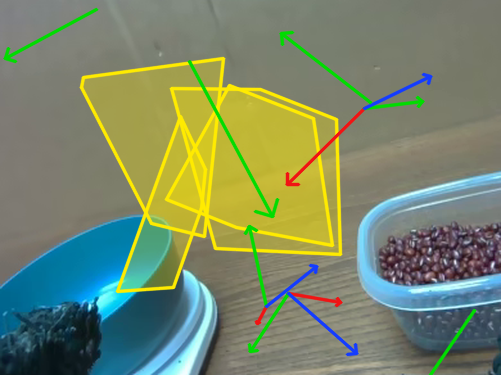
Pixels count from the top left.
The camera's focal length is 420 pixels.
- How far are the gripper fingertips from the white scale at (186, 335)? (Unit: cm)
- 27.8 centimeters
